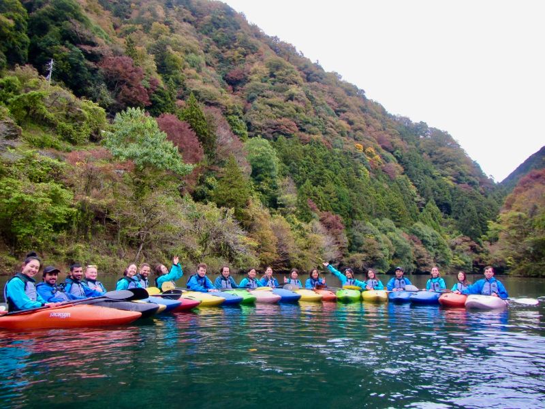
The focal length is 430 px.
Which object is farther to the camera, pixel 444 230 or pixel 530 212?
pixel 444 230

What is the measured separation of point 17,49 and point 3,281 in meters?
20.8

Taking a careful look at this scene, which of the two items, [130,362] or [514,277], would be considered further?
[514,277]

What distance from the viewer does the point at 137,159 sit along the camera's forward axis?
71.5ft

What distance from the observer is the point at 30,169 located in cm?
1827

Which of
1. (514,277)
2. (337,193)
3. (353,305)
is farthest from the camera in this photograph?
(337,193)

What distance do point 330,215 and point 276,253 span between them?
40.1 ft

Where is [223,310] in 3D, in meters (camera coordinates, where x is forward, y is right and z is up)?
(10.92, -1.25, -2.68)

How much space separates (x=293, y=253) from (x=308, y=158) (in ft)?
63.3

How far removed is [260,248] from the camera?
30781mm

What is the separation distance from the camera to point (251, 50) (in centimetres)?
7369

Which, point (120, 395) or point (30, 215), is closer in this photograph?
point (120, 395)

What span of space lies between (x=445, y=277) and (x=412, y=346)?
4616cm

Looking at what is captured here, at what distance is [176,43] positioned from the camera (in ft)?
181

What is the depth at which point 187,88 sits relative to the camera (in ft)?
151

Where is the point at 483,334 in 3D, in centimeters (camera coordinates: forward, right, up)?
(814, 397, -244)

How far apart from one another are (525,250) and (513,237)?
4.74ft

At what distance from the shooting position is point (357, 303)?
45.3ft

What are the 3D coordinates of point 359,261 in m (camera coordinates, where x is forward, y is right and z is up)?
(41.00, 8.24, -5.39)

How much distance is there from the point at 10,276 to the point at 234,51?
61487mm

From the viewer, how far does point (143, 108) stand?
108 ft

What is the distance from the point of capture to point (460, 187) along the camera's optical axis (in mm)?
79125

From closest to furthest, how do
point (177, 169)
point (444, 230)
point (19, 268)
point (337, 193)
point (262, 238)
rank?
point (19, 268), point (177, 169), point (262, 238), point (337, 193), point (444, 230)
